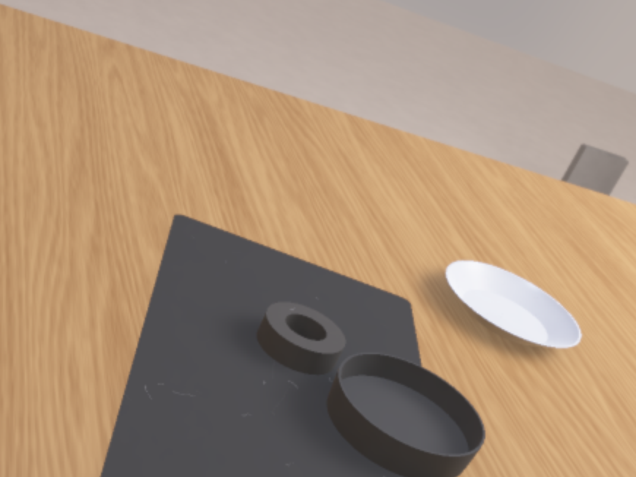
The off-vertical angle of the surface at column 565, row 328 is 55 degrees.
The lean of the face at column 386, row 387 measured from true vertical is 89 degrees.
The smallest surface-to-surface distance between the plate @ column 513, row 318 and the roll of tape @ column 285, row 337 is 17.5 centimetres.
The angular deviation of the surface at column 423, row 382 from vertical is 4 degrees.
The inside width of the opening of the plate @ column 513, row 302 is 12.9 centimetres.
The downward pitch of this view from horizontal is 23 degrees.
